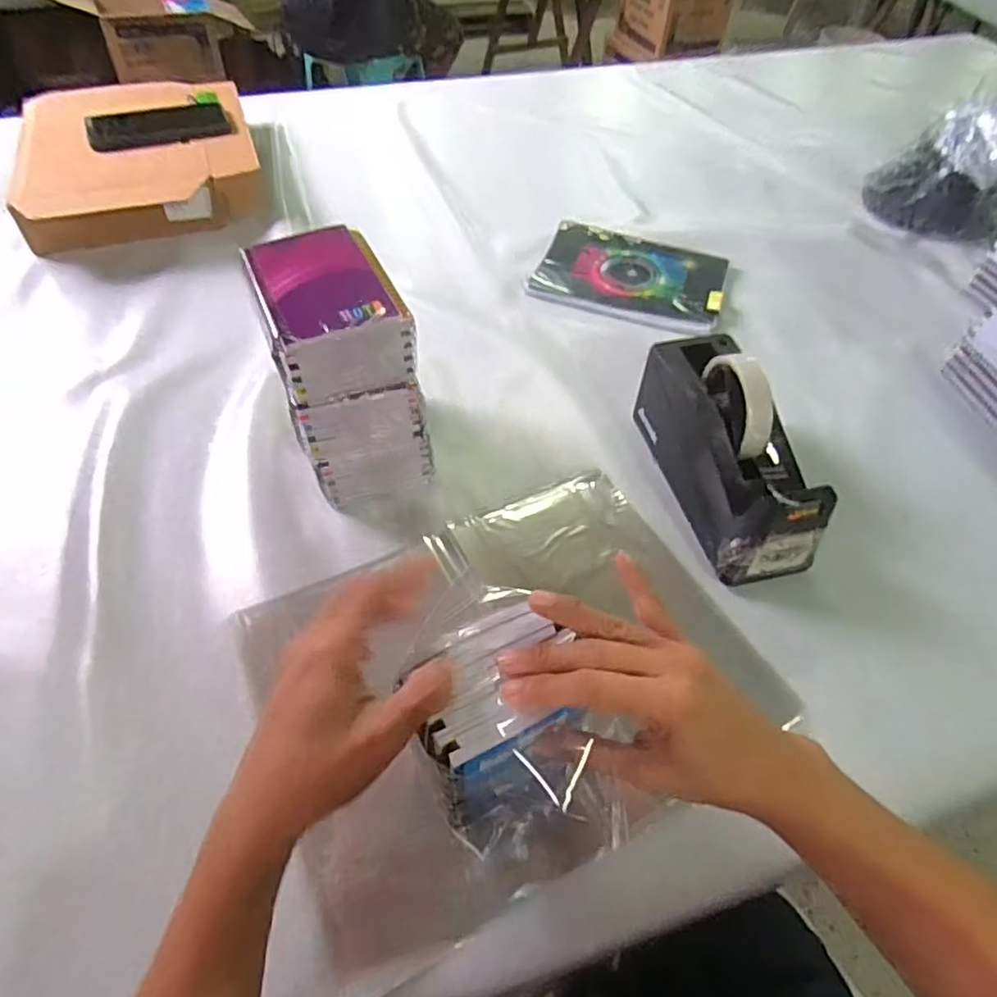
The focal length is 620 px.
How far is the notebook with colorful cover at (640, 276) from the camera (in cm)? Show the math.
Endpoints: (542, 257), (723, 303)
True size ≈ 22.7 cm
Size in the image = √((723 − 542)² + (303 − 257)²) = 187 px
Depth = focal length × true size ÷ size in the image = 620 × 22.7 ÷ 187 = 75.3 cm
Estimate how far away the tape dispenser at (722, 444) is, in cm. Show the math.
Endpoints: (669, 341), (797, 573)
True size ≈ 21.9 cm
Size in the image = √((797 − 669)² + (573 − 341)²) = 265 px
Depth = focal length × true size ÷ size in the image = 620 × 21.9 ÷ 265 = 51.2 cm
